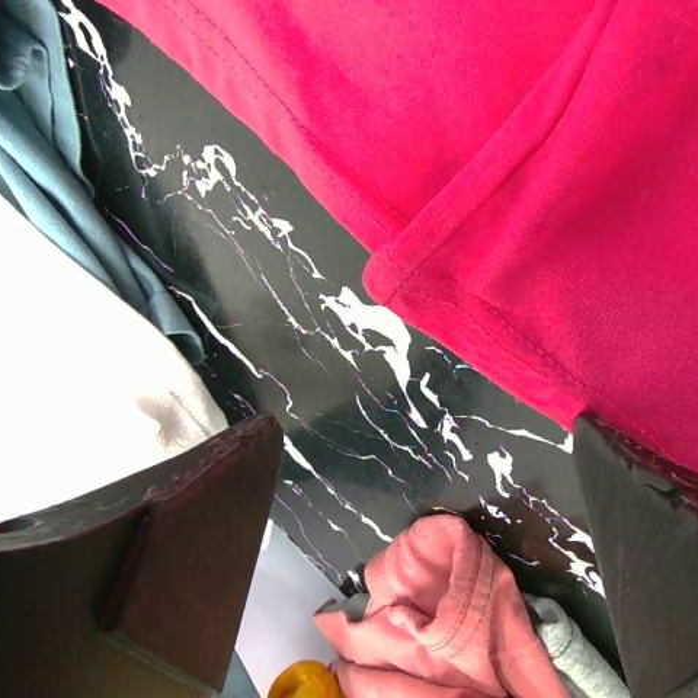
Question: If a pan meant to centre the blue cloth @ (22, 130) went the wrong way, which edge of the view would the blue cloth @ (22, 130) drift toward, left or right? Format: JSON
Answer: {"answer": "left"}

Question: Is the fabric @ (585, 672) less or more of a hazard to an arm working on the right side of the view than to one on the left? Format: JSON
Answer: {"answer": "more"}

